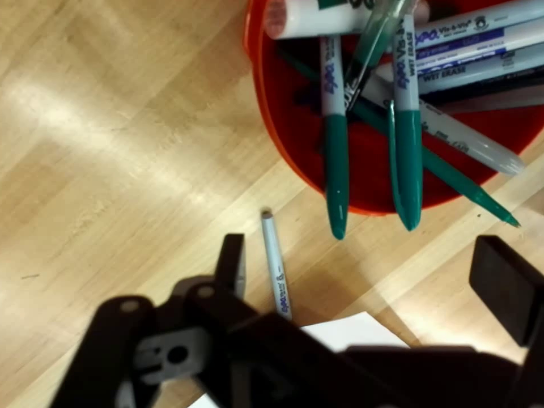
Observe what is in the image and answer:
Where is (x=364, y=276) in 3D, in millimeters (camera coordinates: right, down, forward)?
(71, 56, 315)

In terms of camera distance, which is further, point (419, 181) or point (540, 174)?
point (540, 174)

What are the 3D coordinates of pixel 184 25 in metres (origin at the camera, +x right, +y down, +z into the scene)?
(-0.045, -0.092, 0.217)

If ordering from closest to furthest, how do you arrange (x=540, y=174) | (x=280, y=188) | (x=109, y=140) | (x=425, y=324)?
(x=109, y=140) < (x=280, y=188) < (x=540, y=174) < (x=425, y=324)

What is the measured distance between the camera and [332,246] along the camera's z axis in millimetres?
297

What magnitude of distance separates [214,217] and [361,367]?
20.1 cm

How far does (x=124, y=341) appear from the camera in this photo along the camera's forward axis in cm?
9.3

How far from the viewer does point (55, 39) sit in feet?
0.690

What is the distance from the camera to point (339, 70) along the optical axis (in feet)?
0.608

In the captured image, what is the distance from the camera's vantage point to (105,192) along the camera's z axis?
25.0cm

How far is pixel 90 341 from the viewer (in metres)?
0.094

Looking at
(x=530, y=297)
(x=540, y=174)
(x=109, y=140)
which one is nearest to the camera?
(x=530, y=297)

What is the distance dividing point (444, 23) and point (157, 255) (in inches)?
8.35

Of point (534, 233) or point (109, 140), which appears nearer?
point (109, 140)

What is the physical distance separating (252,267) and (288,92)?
12.7 cm

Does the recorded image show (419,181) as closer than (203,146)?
Yes

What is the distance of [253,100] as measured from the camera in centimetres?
23.9

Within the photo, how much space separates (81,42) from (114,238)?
0.381ft

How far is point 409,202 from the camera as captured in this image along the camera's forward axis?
7.10 inches

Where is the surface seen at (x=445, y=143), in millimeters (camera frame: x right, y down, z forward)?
(82, -28, 193)

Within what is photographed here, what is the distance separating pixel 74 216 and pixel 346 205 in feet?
0.553

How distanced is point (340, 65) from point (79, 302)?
227 millimetres

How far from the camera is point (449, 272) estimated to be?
1.080ft
